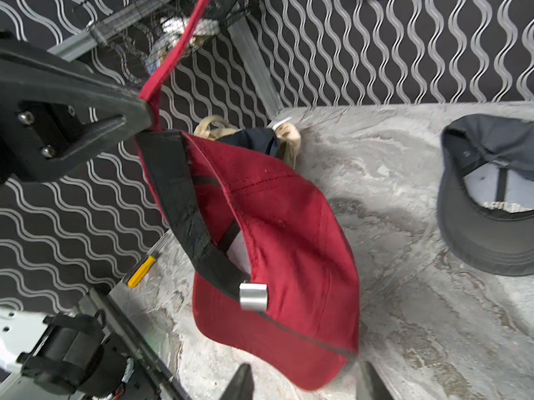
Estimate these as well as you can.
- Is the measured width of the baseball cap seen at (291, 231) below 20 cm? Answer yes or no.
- Yes.
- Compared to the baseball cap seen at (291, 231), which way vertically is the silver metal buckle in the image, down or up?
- Down.
